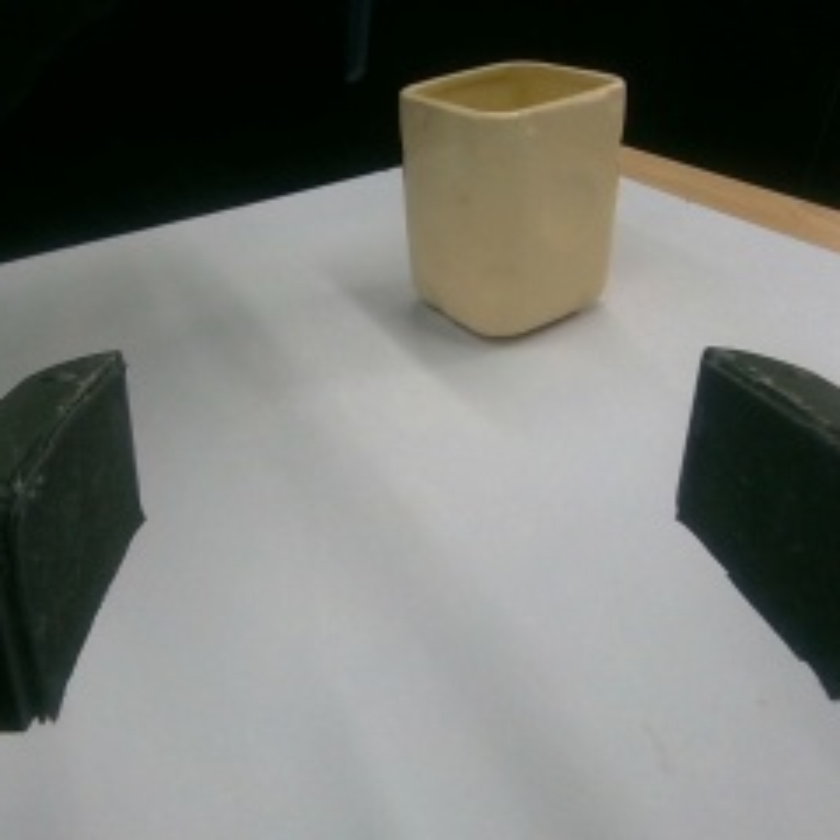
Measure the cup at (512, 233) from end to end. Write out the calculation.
Real size ~ 14.1 cm
Edges: (512, 64), (512, 337)
Size in pixels = 337 - 64 = 273 px
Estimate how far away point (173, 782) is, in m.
0.208
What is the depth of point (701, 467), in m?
0.102
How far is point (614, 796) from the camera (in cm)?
19.1
